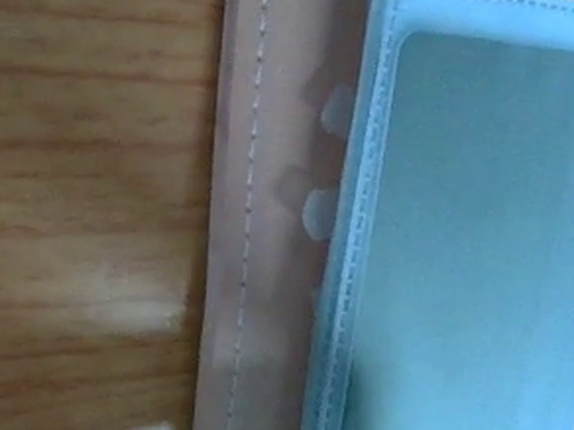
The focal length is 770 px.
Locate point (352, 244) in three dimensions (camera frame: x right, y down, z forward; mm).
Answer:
(8, 4, 93)

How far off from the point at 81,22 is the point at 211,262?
3.3 cm

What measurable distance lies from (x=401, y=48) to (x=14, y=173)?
0.04m

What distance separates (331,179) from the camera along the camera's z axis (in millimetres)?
97

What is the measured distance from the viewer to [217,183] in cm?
9.4

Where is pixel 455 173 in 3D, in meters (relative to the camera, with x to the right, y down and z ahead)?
(0.021, -0.005, 0.098)

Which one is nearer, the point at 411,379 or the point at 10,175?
the point at 10,175

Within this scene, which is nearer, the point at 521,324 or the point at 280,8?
the point at 280,8

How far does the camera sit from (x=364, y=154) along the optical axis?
90mm

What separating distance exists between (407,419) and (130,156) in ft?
0.17

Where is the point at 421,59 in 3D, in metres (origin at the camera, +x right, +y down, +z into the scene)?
(0.015, -0.018, 0.090)

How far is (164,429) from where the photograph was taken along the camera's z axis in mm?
99

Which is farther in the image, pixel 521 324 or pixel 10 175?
pixel 521 324

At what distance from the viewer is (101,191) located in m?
0.09

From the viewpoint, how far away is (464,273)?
10.3 cm

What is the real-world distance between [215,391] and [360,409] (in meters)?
0.02

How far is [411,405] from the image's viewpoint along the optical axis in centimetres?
10.5

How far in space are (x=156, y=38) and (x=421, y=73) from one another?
0.03 metres

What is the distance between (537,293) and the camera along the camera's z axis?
112mm

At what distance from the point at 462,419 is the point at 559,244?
0.03 meters

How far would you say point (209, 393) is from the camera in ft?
0.33
